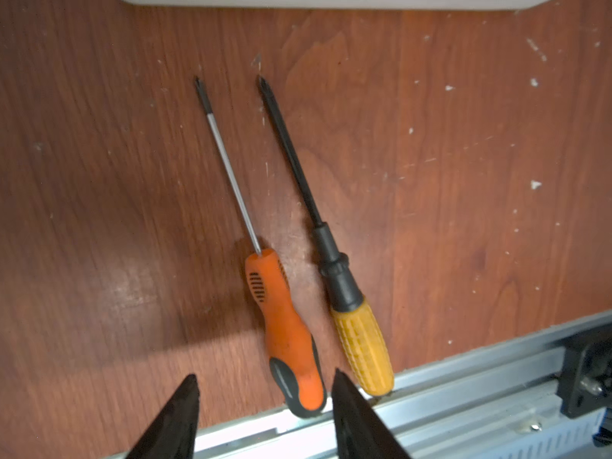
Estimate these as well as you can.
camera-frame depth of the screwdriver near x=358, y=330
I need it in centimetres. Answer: The camera is 13.0 cm from the screwdriver near x=358, y=330.
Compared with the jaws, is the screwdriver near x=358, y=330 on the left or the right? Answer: Right, I think.
